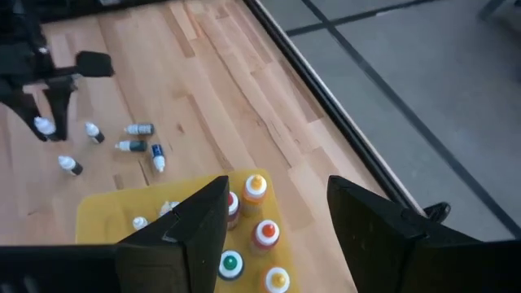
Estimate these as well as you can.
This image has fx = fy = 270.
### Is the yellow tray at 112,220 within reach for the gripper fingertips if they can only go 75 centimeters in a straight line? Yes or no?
yes

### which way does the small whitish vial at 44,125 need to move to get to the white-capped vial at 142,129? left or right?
right

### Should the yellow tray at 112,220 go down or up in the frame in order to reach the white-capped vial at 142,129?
up

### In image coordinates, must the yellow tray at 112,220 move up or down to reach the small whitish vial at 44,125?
up

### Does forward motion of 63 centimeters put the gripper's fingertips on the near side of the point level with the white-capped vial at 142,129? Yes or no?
no

